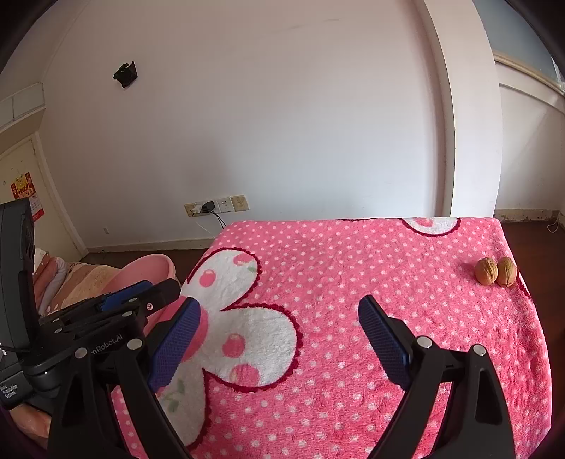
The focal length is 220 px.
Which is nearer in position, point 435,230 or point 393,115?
point 435,230

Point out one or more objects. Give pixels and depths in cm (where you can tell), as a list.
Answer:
- pink dotted blanket (353, 282): 25.6 cm
- small black bracket (125, 74)

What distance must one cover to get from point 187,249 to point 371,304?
1542 mm

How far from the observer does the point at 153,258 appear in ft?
1.293

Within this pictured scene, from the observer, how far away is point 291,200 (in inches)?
40.99

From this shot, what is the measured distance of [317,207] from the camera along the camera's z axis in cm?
102.7

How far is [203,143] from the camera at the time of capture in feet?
3.153

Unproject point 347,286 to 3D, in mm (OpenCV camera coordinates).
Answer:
(82, 58, 255)

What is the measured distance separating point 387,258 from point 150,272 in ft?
1.486

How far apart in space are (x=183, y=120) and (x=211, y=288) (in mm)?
981

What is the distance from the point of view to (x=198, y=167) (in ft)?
3.449

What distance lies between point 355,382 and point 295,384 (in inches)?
2.23

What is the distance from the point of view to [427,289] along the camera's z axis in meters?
0.212

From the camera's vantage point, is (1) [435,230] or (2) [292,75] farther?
(2) [292,75]

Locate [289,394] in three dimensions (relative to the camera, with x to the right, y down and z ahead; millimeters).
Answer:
(7, 143, 164)

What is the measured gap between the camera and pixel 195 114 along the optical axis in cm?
87.5

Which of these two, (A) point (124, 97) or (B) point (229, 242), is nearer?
(B) point (229, 242)

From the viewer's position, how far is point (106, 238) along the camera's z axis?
5.908ft
